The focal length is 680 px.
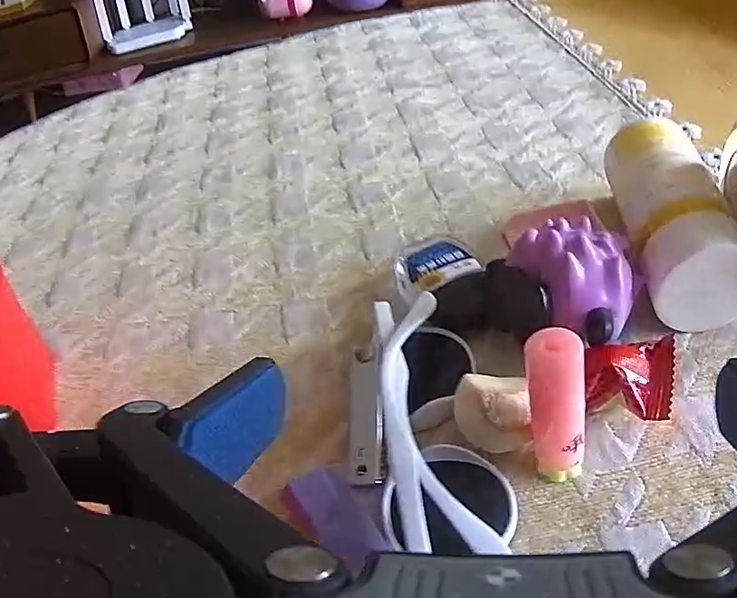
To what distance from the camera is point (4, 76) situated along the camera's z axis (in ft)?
5.256

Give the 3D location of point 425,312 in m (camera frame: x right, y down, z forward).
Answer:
(0.021, 0.005, 0.257)

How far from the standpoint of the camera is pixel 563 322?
0.225 metres

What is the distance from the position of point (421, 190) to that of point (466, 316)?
0.356 ft

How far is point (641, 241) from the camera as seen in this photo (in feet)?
0.809

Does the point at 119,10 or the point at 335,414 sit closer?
the point at 335,414

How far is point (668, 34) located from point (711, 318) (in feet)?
1.093

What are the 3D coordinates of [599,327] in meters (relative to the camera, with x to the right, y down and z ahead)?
(0.077, 0.010, 0.219)

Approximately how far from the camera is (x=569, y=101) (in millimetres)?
404

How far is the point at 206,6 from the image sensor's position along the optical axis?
68.84 inches

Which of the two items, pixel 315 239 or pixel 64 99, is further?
pixel 64 99

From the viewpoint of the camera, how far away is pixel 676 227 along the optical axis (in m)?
0.231

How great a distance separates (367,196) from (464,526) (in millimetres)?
205

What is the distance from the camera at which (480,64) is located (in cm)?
46.3

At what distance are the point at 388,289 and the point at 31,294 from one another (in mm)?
199

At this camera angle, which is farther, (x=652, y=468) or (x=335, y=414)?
(x=335, y=414)

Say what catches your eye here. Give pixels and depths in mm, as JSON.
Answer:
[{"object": "red wrapper", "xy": [631, 383], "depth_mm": 210}, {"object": "purple spiky ball", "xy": [577, 270], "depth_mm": 222}, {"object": "pink tube", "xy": [554, 401], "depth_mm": 185}]

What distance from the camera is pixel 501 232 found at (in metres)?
0.314
